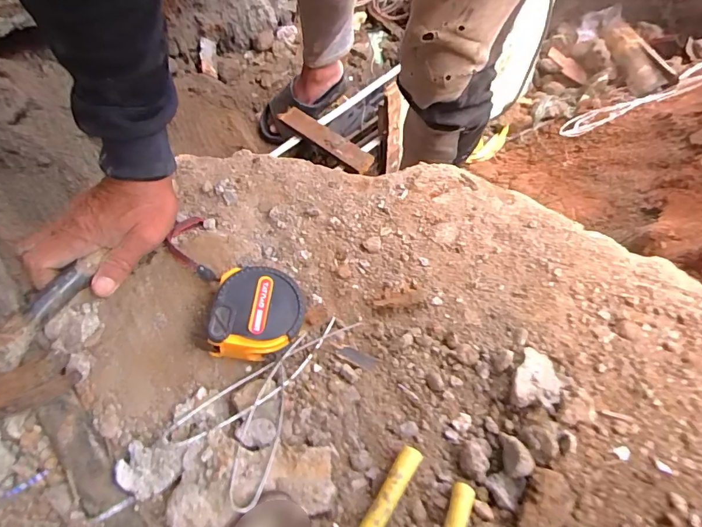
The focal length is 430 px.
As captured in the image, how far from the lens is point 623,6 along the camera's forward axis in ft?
4.497

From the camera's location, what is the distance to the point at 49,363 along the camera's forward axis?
27.6cm

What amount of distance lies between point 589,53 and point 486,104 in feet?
3.034

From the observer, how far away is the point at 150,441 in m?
0.294

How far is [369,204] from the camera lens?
0.440m

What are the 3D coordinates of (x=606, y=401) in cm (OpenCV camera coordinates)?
(19.2, 10.3, 33.2)

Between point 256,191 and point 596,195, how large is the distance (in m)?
0.747

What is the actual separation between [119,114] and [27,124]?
2.313ft

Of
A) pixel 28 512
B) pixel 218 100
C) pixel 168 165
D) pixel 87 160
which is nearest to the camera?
pixel 28 512

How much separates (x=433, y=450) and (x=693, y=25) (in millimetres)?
1585

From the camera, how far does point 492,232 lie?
421 millimetres

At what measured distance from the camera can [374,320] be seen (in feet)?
1.202

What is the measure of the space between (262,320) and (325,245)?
12.3 centimetres

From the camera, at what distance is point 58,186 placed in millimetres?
856

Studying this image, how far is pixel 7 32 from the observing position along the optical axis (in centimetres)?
83.4

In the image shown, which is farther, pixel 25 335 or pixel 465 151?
pixel 465 151

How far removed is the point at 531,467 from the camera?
291 millimetres

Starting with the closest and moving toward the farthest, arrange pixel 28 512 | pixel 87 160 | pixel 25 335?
pixel 28 512 → pixel 25 335 → pixel 87 160

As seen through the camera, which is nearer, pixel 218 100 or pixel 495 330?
pixel 495 330

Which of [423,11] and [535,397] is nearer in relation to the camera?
[535,397]

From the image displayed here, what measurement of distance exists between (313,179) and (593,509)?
0.365m

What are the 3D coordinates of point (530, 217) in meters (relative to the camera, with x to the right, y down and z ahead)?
(0.175, -0.045, 0.428)

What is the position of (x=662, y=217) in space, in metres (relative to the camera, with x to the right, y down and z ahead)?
(0.513, -0.077, 0.733)
